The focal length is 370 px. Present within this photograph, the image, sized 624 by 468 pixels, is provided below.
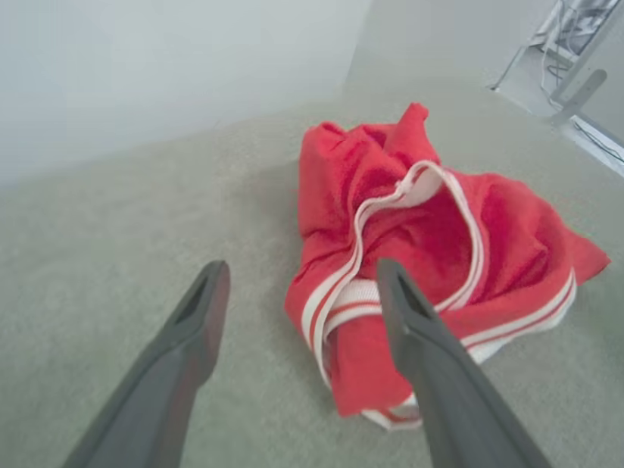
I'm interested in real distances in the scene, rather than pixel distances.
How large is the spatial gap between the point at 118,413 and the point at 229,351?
0.139 metres

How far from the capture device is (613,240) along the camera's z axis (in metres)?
0.379

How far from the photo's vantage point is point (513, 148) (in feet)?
1.554

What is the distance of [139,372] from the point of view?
0.229 ft

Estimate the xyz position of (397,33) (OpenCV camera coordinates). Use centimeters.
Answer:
(13.1, -31.0, 55.5)

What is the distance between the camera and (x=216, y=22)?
368mm

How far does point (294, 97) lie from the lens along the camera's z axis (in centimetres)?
51.9

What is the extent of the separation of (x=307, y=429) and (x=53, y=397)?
116mm

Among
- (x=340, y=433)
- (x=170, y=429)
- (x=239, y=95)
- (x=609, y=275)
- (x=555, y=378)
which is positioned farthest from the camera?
(x=239, y=95)

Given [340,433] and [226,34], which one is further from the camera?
[226,34]

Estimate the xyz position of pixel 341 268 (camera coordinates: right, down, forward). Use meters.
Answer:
(0.015, 0.018, 0.199)

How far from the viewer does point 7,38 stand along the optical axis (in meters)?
0.273

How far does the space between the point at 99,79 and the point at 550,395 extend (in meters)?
0.445

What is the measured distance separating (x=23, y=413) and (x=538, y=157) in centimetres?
55.4

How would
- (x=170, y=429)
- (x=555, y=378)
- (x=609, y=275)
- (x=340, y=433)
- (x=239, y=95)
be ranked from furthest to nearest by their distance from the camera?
(x=239, y=95)
(x=609, y=275)
(x=555, y=378)
(x=340, y=433)
(x=170, y=429)

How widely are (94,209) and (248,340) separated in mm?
140

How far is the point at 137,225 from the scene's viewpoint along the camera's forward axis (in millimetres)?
243

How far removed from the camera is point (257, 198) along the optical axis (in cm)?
28.7

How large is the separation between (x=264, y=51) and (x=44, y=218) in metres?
0.310

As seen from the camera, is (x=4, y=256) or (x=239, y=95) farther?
(x=239, y=95)

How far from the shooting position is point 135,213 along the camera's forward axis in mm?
251

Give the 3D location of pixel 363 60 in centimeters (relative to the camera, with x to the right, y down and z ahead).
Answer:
(7.7, -26.4, 55.1)
